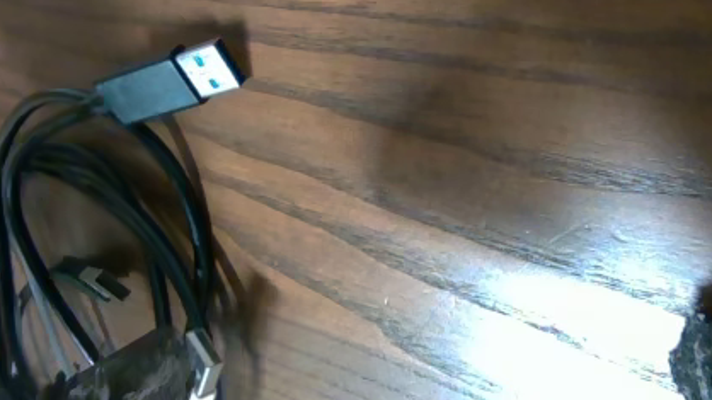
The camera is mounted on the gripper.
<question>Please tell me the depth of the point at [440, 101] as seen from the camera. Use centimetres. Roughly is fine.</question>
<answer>11 centimetres</answer>
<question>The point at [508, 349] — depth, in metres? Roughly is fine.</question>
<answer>0.11 metres</answer>
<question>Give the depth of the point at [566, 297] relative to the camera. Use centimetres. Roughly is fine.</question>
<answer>10 centimetres</answer>
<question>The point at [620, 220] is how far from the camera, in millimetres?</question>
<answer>92 millimetres</answer>
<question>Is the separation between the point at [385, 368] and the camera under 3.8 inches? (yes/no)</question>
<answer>No</answer>
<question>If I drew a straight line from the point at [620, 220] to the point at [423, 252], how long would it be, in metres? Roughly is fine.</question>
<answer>0.04 metres</answer>
